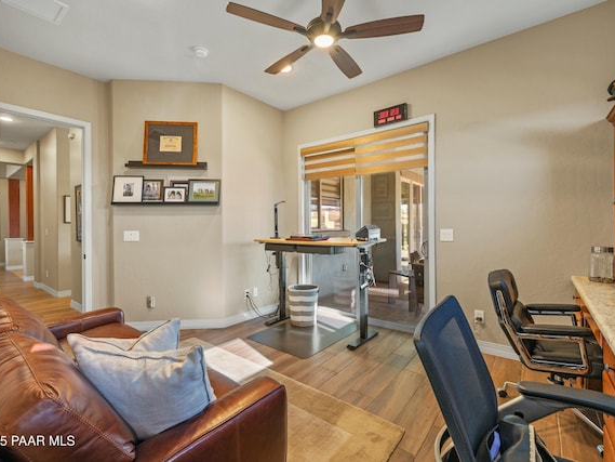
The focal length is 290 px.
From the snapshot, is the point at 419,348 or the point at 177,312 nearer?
the point at 419,348

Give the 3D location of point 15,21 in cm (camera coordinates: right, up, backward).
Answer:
(-236, 170, -243)

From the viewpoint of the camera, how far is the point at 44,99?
3.05 meters

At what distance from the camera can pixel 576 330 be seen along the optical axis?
164cm

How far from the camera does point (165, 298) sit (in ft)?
11.4

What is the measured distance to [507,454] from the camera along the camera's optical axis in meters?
0.76

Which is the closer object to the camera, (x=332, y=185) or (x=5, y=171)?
(x=332, y=185)

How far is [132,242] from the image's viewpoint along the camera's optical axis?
3.40 meters

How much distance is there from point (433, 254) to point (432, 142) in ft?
3.79

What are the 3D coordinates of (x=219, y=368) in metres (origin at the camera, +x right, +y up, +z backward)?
(-0.75, -1.17, -2.54)

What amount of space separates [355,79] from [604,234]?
8.98 feet

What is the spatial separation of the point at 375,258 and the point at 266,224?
5.14 feet

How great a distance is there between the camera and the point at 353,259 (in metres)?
4.13

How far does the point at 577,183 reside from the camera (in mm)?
2306

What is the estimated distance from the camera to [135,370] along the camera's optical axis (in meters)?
0.95

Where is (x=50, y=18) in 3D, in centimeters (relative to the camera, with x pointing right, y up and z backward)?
(-206, 170, -241)

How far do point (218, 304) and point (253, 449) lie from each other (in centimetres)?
265

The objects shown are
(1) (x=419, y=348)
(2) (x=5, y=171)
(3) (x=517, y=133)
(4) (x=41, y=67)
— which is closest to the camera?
(1) (x=419, y=348)

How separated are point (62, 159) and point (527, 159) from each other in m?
6.34

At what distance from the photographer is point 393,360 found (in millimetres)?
2646

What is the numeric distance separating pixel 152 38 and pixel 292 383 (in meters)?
3.19

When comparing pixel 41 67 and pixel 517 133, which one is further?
pixel 41 67

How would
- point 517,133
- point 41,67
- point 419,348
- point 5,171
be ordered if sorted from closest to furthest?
1. point 419,348
2. point 517,133
3. point 41,67
4. point 5,171
